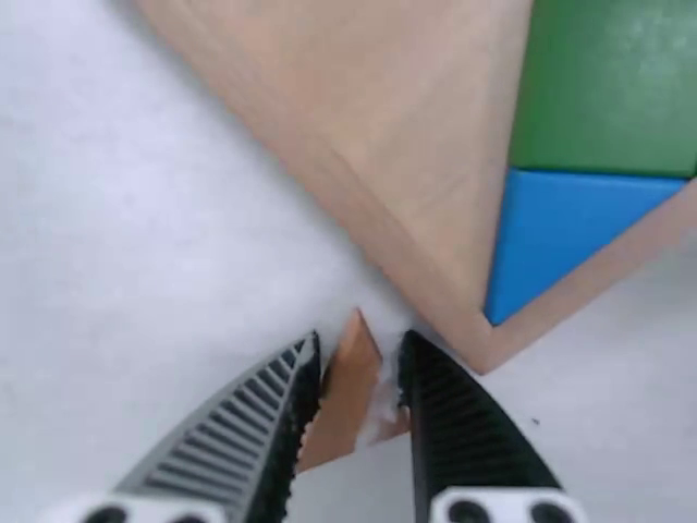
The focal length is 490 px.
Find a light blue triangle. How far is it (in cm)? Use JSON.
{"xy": [566, 223], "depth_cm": 9.6}
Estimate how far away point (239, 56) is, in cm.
9.4
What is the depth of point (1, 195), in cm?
10.5
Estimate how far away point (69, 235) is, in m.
0.108
